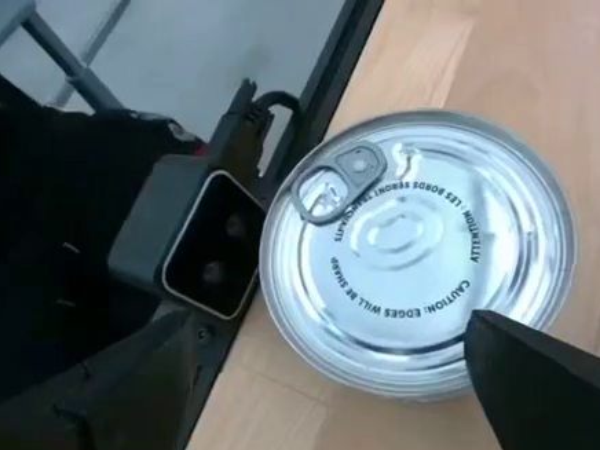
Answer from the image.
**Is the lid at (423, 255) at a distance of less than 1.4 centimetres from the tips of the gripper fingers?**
No.

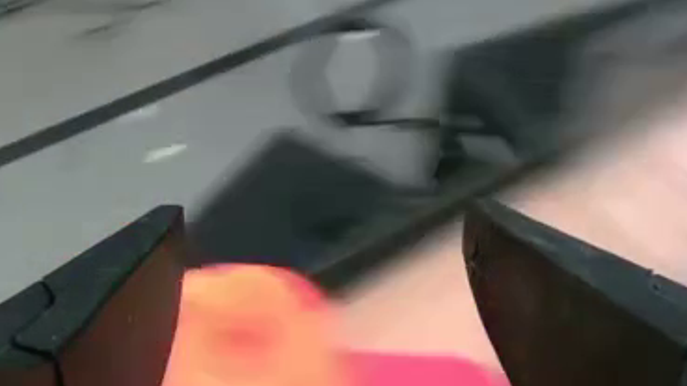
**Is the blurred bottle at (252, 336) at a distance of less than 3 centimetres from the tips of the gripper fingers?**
No.

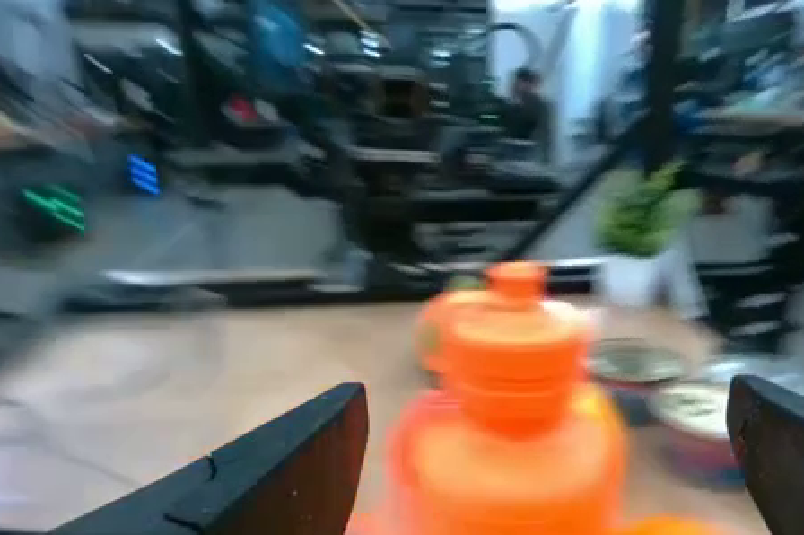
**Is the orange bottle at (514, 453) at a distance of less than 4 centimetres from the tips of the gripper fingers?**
No.

